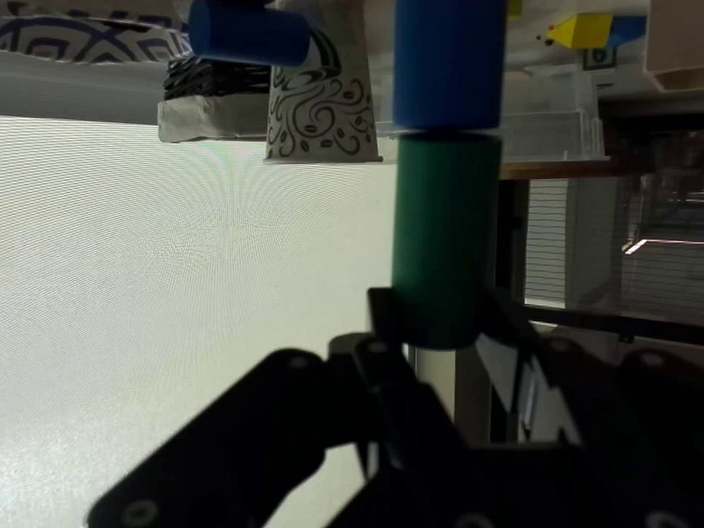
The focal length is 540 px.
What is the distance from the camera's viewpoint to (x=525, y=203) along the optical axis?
55.41 inches

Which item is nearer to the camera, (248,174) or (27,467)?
(27,467)

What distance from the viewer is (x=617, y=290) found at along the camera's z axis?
136.2cm

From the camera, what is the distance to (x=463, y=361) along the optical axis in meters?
1.30

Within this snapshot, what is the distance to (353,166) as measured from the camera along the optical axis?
3.363ft

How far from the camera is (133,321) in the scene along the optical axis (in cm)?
70.9

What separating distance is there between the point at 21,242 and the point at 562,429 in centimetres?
64.3

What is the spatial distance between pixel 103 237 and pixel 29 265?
90 mm

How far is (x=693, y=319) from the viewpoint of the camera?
4.232 ft

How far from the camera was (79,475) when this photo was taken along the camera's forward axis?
2.226 ft

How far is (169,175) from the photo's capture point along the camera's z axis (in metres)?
0.72

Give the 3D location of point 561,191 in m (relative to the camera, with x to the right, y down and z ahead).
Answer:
(0.532, -0.184, 1.385)

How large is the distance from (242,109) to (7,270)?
1.145 ft

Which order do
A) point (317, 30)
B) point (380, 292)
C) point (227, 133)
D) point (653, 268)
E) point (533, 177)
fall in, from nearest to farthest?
point (380, 292)
point (317, 30)
point (227, 133)
point (533, 177)
point (653, 268)

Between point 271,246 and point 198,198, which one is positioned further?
point 271,246

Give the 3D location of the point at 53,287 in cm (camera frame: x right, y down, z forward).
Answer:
(-35.2, 2.7, 62.5)

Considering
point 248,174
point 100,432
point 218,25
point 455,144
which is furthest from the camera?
point 248,174

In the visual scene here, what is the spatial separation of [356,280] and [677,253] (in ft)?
2.61

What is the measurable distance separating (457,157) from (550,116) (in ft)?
1.88

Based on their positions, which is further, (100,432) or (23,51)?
(100,432)

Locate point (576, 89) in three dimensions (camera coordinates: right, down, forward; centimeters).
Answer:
(25.3, -19.8, 61.7)

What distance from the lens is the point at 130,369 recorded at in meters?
0.71

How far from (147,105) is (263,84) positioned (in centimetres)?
29.2
